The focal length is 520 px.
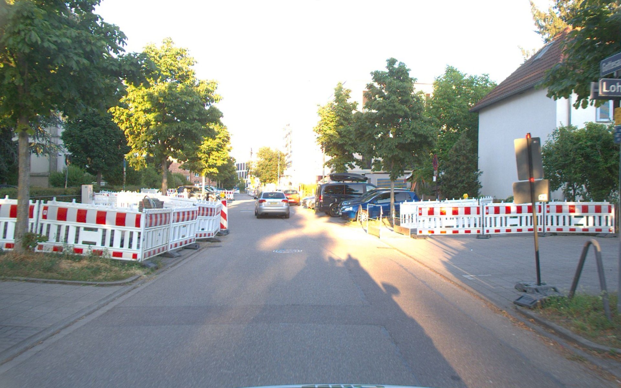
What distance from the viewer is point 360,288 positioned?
8.42 m

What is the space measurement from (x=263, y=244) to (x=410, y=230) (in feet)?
21.3

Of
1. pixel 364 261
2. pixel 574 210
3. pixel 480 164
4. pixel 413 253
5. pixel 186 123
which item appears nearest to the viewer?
pixel 364 261

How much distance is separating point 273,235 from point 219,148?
27.2 meters

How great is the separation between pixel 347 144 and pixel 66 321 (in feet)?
94.9

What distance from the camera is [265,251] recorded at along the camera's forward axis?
13.5 metres

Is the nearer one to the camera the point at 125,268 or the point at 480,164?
the point at 125,268

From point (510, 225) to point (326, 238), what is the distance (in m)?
7.96

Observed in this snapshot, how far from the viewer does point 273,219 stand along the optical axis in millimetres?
26438

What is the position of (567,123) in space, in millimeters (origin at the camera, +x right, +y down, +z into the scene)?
(10470, -2685, 21668)

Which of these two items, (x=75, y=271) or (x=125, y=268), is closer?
(x=75, y=271)

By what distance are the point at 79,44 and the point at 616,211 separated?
16.9 m

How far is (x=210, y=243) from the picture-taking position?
1569 centimetres

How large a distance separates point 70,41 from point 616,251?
13.0 m

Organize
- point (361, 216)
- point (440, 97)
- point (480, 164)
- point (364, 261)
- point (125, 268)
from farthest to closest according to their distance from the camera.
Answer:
point (440, 97) → point (480, 164) → point (361, 216) → point (364, 261) → point (125, 268)

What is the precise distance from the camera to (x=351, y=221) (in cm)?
2433

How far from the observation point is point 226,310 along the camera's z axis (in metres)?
6.79

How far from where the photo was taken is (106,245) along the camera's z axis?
11.7 meters

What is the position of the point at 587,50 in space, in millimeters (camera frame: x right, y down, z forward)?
(4484, -2199, 8610)

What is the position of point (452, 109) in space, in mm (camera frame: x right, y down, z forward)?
(8271, -4706, 31567)

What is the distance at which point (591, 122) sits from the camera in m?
17.7

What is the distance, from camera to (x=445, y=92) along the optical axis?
3264cm

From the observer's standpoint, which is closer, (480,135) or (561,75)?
(561,75)
